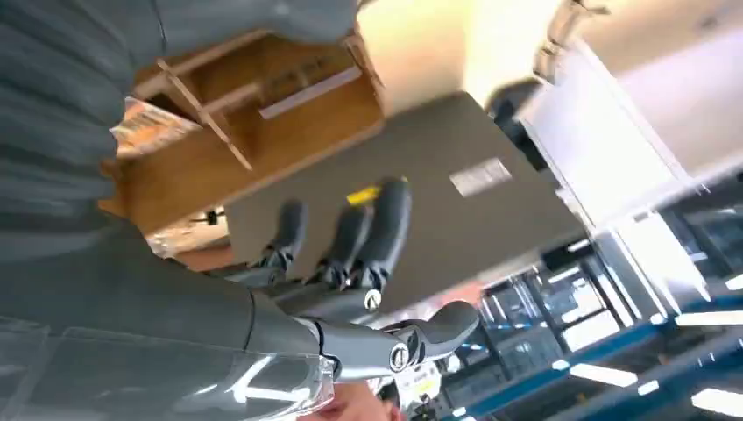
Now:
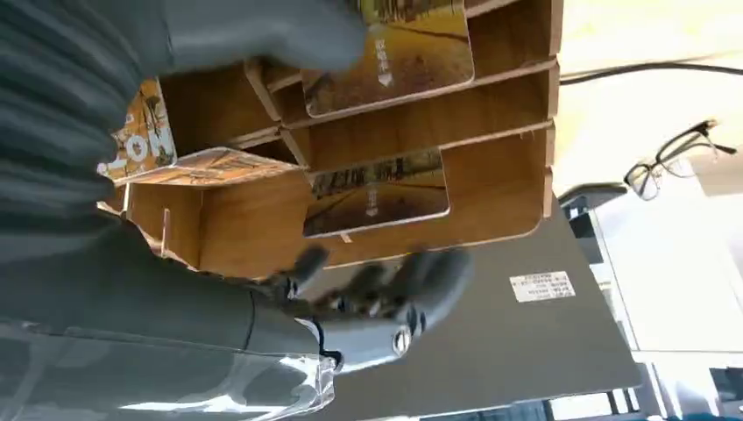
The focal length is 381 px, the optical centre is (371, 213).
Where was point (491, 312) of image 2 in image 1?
[441, 211]
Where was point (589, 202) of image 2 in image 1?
[513, 105]
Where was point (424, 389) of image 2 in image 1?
[397, 291]
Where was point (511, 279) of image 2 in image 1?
[451, 178]
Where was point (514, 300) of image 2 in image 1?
[460, 196]
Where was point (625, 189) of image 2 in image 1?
[539, 83]
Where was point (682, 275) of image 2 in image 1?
[606, 141]
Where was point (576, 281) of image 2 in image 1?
[509, 165]
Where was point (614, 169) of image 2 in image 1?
[522, 64]
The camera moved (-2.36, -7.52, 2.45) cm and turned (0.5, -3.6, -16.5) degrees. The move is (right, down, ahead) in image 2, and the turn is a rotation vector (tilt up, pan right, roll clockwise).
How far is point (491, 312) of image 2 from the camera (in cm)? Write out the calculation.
Same point in image 1: (441, 211)
Lens distortion: small
Corrected for the turn = (441, 211) rotated by (-0.5, 3.6, 16.5) degrees = (463, 238)
Parallax in y = 238 − 312 = -74 px
Pixels from centre = 238 − 213 = 25 px
Depth = (focal length × move down − pixels from centre × move ahead) ÷ parallax = (381 × (-7.52) − 25 × 2.45) ÷ (-74) = (-2865.12 − 61.25) ÷ (-74) = -2926.37 ÷ (-74) = 39.5 cm
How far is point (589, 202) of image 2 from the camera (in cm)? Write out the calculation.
Same point in image 1: (513, 105)
Lens distortion: small
Corrected for the turn = (513, 105) rotated by (-0.5, 3.6, 16.5) degrees = (566, 155)
Parallax in y = 155 − 202 = -47 px
Pixels from centre = 155 − 213 = -58 px
Depth = (focal length × move down − pixels from centre × move ahead) ÷ parallax = (381 × (-7.52) − (-58) × 2.45) ÷ (-47) = (-2865.12 − (-142.1)) ÷ (-47) = -2723.02 ÷ (-47) = 57.9 cm
